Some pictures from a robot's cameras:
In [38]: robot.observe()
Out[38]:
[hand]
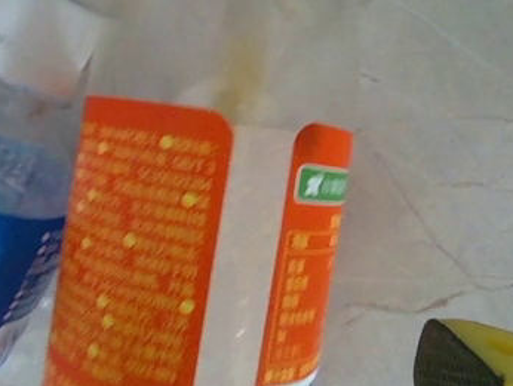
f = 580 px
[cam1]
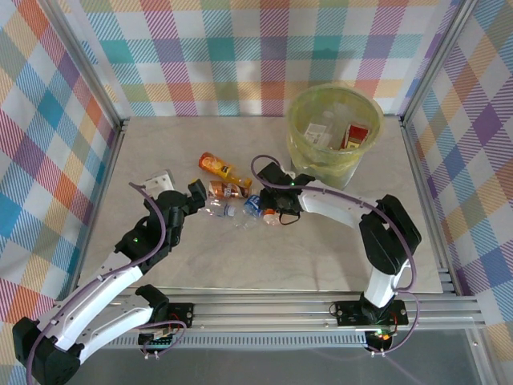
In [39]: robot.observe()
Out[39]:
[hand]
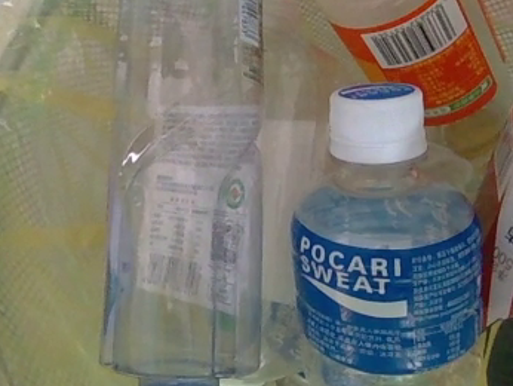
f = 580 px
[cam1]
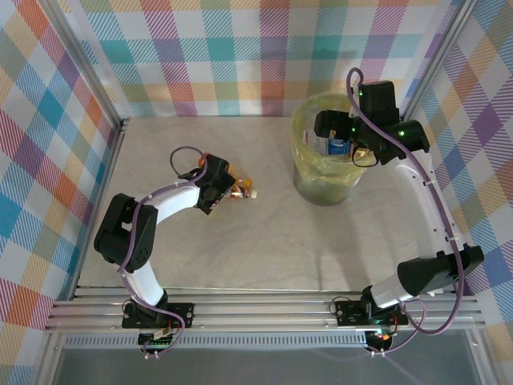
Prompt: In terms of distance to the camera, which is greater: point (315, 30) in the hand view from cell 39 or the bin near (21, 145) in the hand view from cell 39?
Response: point (315, 30) in the hand view from cell 39

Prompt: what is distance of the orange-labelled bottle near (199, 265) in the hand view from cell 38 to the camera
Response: 10.0cm

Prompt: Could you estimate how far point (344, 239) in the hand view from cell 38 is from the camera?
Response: 15.9cm

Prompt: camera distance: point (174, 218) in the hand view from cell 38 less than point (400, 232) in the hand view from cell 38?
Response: yes

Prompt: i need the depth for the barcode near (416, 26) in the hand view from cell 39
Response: 22.5cm

